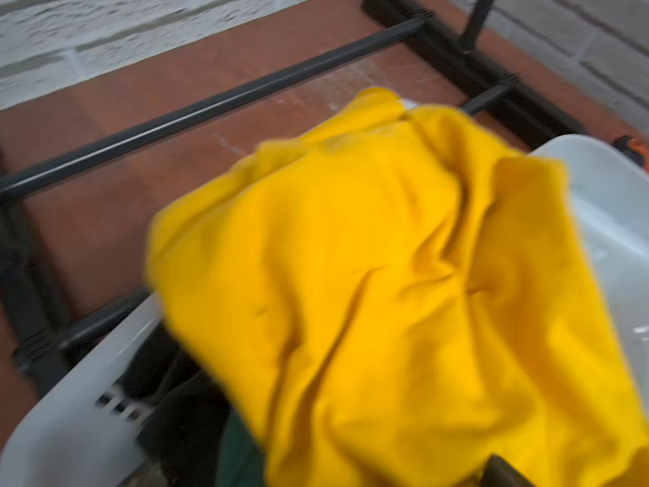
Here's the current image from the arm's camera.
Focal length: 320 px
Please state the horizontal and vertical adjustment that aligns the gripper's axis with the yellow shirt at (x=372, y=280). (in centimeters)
right by 1.9 centimeters, then up by 3.0 centimeters
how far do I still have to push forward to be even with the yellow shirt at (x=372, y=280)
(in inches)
2.2 inches
